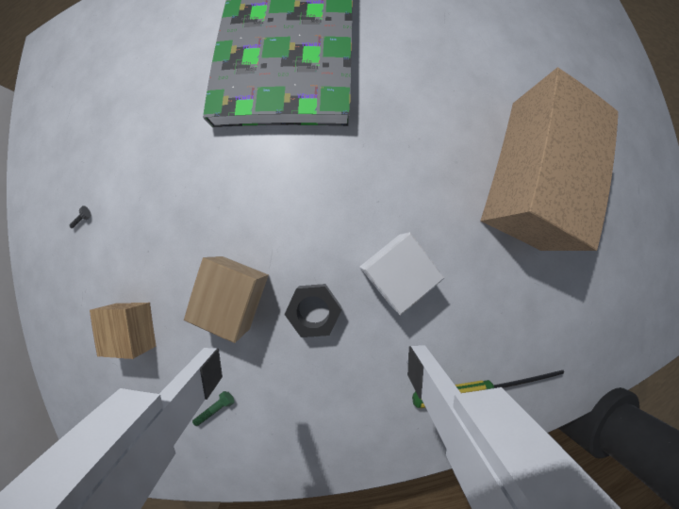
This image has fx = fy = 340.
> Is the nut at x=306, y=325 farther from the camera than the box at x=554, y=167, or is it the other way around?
The nut.
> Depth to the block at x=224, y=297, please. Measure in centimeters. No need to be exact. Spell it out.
Twenty-two centimetres.
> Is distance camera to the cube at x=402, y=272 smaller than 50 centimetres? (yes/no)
Yes.
